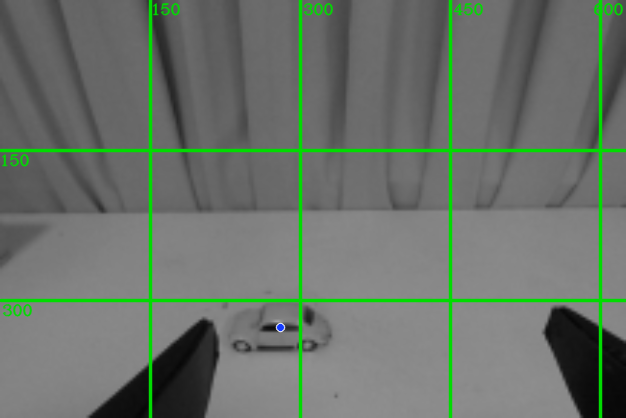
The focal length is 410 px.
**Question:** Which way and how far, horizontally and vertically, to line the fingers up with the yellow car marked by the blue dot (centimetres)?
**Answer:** I'd say 5.8 centimeters left and 21.4 centimeters down.

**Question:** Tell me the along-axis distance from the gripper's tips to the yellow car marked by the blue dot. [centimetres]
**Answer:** 22.3 centimeters or so.

